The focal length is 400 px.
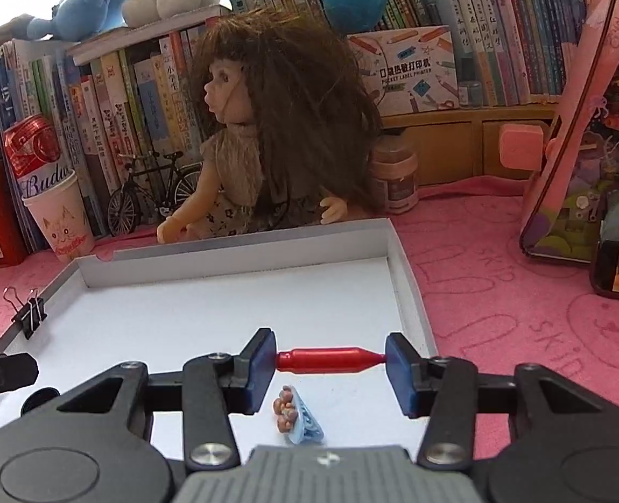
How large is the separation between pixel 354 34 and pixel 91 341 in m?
0.393

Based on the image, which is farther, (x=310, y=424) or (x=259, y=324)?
(x=259, y=324)

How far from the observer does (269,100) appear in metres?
0.313

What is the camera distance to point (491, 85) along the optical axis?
408 mm

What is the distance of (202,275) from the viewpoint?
0.346 m

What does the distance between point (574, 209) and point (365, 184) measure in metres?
0.190

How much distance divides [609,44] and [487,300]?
202mm

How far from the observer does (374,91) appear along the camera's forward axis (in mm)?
414

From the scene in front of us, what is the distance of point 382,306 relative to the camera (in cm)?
27.1

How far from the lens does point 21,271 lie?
1.460 ft

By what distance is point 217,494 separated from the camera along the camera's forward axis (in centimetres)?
4.8

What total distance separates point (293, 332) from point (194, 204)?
0.615 feet

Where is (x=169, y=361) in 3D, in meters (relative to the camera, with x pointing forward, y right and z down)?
(0.253, -0.095, 0.074)

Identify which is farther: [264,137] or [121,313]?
[264,137]

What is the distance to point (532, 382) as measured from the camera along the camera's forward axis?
7.6 centimetres

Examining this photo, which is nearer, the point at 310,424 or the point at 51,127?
the point at 310,424

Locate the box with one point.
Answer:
(238, 255)

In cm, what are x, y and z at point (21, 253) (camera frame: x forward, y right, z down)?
(48.2, -42.7, 0.5)

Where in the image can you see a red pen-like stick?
(330, 360)
